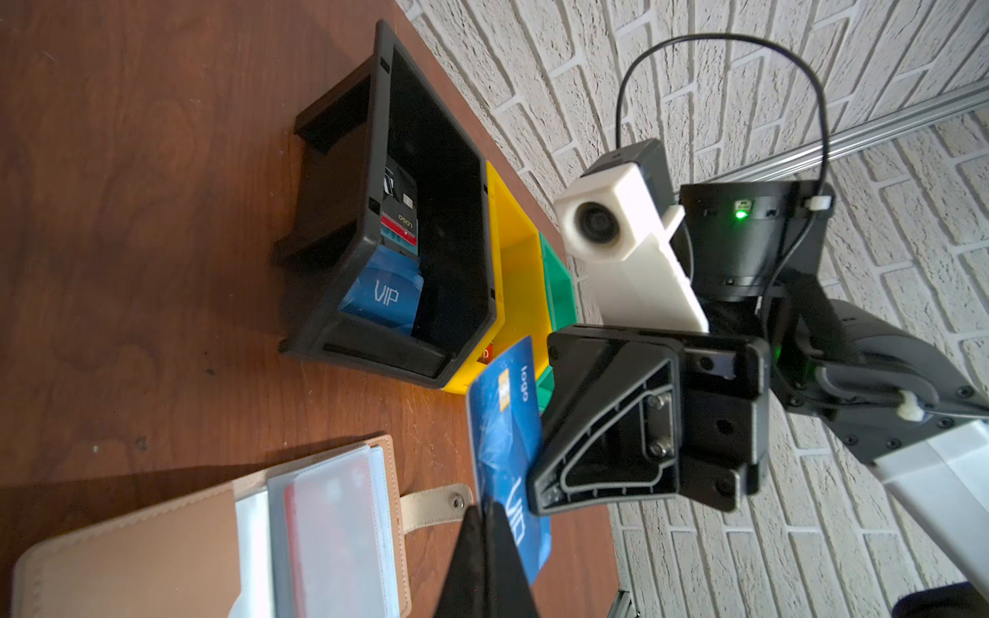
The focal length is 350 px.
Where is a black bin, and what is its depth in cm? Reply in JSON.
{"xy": [382, 117], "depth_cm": 17.8}
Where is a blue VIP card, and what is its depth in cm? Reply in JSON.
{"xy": [502, 406], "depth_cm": 11.3}
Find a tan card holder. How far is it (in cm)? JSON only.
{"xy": [152, 563], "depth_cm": 12.8}
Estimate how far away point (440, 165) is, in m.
0.289
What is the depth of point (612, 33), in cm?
45.1
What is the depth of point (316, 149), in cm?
22.9
